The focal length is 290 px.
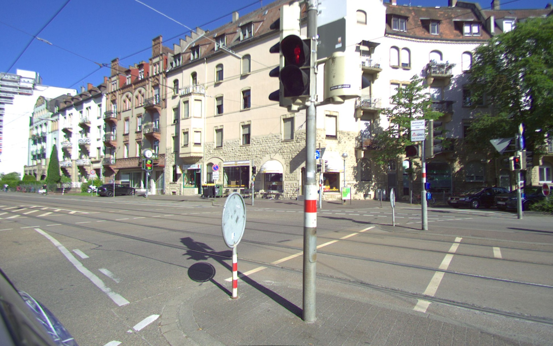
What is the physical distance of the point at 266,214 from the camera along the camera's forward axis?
1448 centimetres

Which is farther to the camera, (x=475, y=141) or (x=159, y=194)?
(x=159, y=194)

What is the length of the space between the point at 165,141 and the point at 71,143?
97.0 ft

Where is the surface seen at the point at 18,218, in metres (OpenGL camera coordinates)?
(-11.04, -1.97, -12.50)

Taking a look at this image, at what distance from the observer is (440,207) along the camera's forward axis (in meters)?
20.8

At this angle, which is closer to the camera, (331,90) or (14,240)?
(331,90)

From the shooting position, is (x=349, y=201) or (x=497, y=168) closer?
(x=349, y=201)

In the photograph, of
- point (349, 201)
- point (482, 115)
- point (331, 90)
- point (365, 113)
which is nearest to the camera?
point (331, 90)

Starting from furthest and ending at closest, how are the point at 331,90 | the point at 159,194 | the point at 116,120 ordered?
the point at 116,120, the point at 159,194, the point at 331,90

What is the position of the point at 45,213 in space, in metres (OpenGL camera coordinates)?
(-11.66, -2.09, -14.76)

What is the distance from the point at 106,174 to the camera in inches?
1783

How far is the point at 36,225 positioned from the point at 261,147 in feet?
61.6

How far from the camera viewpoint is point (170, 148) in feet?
116

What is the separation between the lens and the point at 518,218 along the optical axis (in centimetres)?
1312

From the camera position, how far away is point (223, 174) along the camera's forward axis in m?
30.0

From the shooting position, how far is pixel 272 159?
2629 cm

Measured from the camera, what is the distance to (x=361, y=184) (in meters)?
25.2

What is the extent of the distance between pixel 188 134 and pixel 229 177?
6.47 metres

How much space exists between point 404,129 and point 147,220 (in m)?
19.7

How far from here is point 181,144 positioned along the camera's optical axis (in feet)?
107

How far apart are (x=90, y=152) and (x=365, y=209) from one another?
47.6 meters

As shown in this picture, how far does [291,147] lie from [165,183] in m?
18.8

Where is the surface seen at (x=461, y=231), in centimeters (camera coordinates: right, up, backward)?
(557, -170, -846)
